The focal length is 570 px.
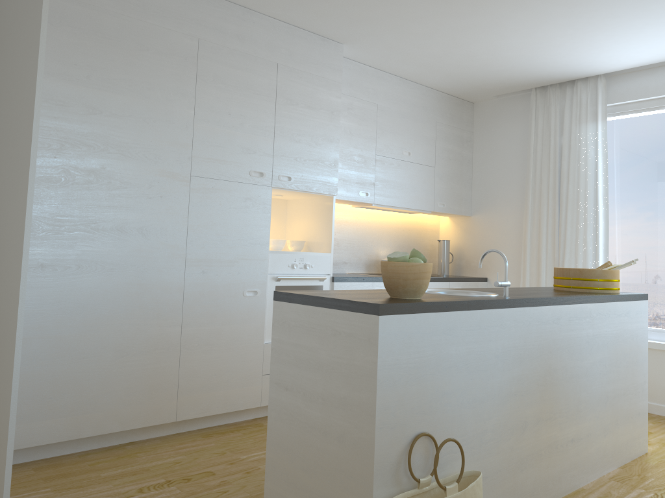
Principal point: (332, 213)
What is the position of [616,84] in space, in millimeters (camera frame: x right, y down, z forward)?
(2366, -1069, 4786)

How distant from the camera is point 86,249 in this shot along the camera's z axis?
9.98 ft

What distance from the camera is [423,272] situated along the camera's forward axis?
2199 mm

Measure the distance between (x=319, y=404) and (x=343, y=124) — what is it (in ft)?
9.40

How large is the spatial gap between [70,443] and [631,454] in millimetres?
3119

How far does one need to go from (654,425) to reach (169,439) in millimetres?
3311

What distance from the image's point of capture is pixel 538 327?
2634 millimetres

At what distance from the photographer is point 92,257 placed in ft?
10.0

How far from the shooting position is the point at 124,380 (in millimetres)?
3160

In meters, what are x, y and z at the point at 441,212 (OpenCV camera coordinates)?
(1.03, 0.00, 5.42)

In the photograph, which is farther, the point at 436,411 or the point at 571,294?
the point at 571,294

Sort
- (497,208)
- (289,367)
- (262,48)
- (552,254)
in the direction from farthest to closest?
1. (497,208)
2. (552,254)
3. (262,48)
4. (289,367)

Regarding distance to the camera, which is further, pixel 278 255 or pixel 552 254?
pixel 552 254

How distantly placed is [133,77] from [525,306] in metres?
2.41

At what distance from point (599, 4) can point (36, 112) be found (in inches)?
126

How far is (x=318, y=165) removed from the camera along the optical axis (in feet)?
13.6

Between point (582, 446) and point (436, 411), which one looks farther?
point (582, 446)

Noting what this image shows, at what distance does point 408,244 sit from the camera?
18.7 ft

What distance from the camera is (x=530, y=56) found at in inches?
175

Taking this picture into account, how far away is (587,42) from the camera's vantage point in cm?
412

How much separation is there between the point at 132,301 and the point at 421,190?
2.88 metres

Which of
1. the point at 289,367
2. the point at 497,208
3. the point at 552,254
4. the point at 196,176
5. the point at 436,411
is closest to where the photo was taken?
the point at 436,411

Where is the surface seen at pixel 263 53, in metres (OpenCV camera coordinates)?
(-0.46, -1.07, 3.85)
